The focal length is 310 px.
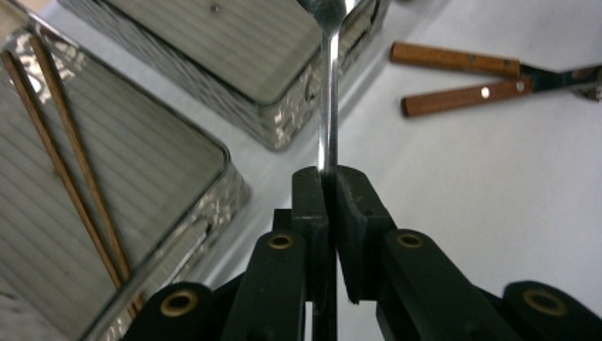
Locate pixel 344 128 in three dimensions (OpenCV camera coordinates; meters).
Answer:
(0.035, -0.032, 0.237)

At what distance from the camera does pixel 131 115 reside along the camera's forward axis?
9.51 inches

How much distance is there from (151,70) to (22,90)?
101mm

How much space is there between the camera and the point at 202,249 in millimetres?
195

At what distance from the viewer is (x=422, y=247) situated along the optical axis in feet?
0.220

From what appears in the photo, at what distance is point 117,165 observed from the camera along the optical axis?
22.9 cm

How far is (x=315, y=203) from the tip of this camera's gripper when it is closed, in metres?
0.033

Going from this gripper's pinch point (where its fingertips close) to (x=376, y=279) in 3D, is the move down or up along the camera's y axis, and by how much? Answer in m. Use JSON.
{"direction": "down", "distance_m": 0.020}

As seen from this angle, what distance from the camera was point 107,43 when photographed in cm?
26.1

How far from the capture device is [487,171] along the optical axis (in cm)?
22.5

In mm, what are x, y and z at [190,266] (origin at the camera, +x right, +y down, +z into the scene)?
(-69, 62, 196)

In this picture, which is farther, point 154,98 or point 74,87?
point 74,87

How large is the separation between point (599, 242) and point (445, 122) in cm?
12.9

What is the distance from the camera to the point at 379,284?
0.245 feet

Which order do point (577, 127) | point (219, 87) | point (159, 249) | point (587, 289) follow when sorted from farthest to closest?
point (577, 127), point (587, 289), point (219, 87), point (159, 249)

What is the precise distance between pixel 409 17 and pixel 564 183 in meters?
0.178

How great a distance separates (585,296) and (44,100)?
0.419 metres

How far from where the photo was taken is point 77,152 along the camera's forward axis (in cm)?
22.9

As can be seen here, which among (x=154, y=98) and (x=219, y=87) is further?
(x=154, y=98)

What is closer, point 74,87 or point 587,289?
point 587,289

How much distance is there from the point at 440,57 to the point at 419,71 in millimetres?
18

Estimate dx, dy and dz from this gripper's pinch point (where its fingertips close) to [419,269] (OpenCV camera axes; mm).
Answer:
(13, 13, -52)

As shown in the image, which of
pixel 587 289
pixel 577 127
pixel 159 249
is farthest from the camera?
pixel 577 127

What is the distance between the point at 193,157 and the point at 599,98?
0.316 meters

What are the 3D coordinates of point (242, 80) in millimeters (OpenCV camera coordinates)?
(-46, -72, 248)

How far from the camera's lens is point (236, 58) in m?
0.254

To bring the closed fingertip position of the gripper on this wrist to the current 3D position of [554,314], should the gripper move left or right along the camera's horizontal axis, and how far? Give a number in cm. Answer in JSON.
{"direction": "right", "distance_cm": 3.2}
